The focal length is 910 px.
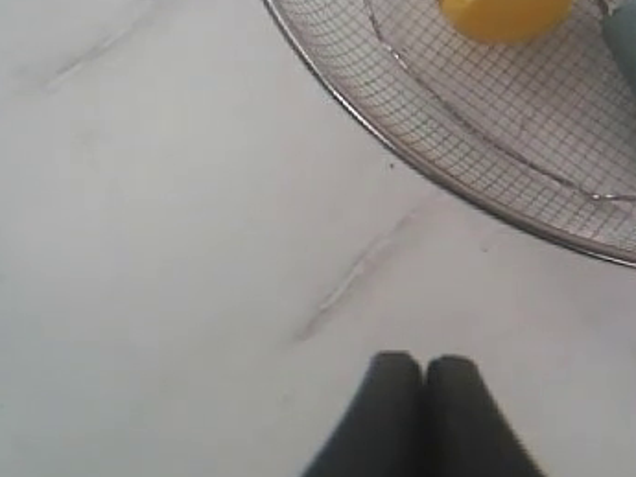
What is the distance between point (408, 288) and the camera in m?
0.42

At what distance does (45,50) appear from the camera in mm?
482

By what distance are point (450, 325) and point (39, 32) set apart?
261 mm

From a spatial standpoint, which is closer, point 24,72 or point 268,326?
point 268,326

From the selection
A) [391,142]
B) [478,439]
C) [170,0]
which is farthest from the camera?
[170,0]

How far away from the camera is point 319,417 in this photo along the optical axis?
0.41m

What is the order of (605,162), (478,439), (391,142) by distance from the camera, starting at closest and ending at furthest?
1. (478,439)
2. (391,142)
3. (605,162)

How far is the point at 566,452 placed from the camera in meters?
0.39

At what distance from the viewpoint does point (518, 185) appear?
412mm

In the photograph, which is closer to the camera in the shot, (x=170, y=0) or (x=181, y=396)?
(x=181, y=396)

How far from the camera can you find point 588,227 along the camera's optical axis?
403 mm

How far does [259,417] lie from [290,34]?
0.561 ft

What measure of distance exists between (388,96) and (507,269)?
0.10 meters

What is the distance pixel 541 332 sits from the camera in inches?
16.04

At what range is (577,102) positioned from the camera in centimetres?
42.6

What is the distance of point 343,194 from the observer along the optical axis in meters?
0.44

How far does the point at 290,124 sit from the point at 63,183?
114mm

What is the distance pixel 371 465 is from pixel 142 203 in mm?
376

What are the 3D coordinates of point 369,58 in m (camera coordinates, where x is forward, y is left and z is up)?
(0.445, -0.025, 0.089)

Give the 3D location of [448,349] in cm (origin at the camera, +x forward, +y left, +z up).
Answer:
(41.3, -5.9, -5.0)

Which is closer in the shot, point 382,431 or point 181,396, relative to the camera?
point 382,431

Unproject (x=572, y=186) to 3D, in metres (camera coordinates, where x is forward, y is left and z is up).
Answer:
(0.416, -0.119, 0.024)

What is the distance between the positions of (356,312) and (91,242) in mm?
133
